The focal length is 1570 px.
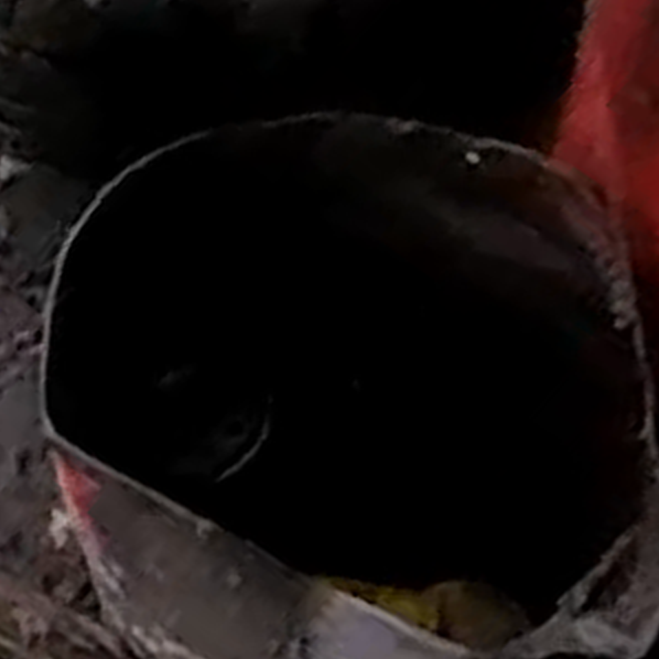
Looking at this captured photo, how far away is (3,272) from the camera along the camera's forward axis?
3.367ft

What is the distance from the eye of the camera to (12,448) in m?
0.964

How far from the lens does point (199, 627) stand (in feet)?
2.014

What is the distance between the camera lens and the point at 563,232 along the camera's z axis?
2.233 ft

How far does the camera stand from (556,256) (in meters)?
0.695

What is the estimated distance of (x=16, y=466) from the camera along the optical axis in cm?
96.2

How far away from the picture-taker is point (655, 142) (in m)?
0.634

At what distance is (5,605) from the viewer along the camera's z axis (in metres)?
0.663
